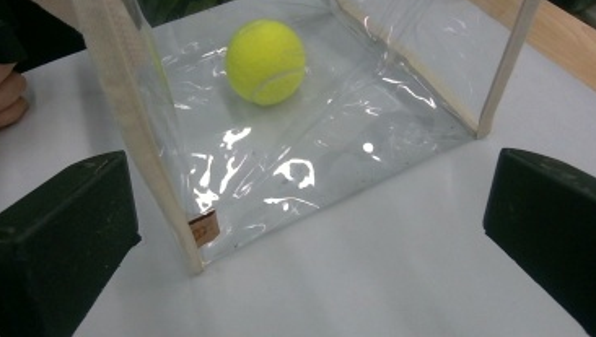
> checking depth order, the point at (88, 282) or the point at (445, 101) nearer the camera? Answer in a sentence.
Looking at the point at (88, 282) and the point at (445, 101), the camera sits closer to the point at (88, 282).
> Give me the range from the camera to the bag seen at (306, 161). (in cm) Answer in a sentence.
The image puts the bag seen at (306, 161) at a depth of 28.2 cm.
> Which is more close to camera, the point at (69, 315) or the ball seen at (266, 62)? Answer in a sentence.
Weighing the point at (69, 315) against the ball seen at (266, 62) for camera distance, the nearer is the point at (69, 315).
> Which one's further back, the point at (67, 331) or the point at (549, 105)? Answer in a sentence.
Comparing how far the point at (67, 331) and the point at (549, 105) are from the camera, the farther is the point at (549, 105).
